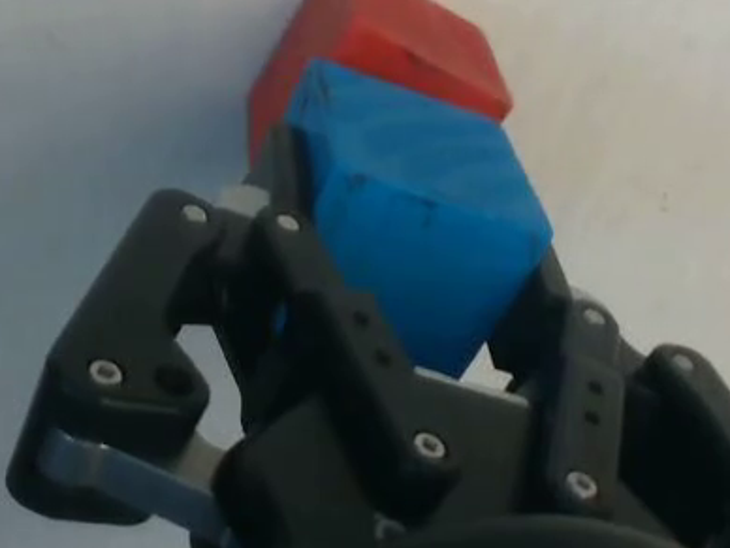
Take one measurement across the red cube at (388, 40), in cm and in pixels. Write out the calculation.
Real span ≈ 5.9 cm
Edge pixels: (265, 62), (475, 25)
Span in pixels = √((475 − 265)² + (62 − 25)²) = 213 px
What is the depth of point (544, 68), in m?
0.336
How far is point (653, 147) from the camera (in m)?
0.353
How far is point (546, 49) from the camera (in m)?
0.332
